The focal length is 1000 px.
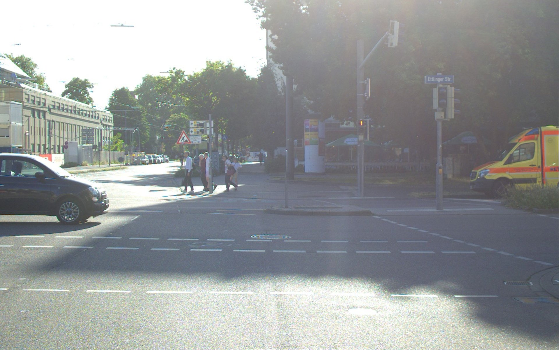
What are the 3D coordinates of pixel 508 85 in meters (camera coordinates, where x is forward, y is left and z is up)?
(46.05, -10.66, 3.95)

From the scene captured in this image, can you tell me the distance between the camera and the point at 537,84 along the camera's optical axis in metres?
43.9

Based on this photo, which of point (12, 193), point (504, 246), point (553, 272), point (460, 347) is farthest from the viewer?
point (12, 193)

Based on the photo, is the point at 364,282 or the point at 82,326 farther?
the point at 364,282

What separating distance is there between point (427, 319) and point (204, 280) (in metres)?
3.66

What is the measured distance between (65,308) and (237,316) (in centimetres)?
184

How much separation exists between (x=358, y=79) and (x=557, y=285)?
3682cm

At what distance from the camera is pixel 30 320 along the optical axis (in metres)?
9.38

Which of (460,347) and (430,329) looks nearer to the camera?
(460,347)

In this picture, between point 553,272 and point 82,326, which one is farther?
point 553,272

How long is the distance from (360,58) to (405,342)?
124 ft

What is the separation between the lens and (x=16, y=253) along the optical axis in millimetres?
15353

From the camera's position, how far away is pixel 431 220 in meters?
22.7

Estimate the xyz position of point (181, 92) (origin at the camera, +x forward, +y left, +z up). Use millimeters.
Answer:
(78759, 7604, 6147)

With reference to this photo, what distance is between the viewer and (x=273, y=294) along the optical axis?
11.4 m

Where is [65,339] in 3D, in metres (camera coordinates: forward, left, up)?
(8.54, 1.81, -1.43)

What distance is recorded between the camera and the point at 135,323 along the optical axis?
9.35m

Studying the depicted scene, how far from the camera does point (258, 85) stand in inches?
3108

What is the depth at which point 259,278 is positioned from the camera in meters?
12.9

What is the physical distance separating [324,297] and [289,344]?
9.37ft

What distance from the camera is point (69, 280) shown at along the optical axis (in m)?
12.3

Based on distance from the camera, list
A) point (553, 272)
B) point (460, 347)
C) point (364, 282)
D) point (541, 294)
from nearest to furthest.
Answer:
point (460, 347) < point (541, 294) < point (364, 282) < point (553, 272)

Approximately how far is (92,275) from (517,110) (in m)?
35.9
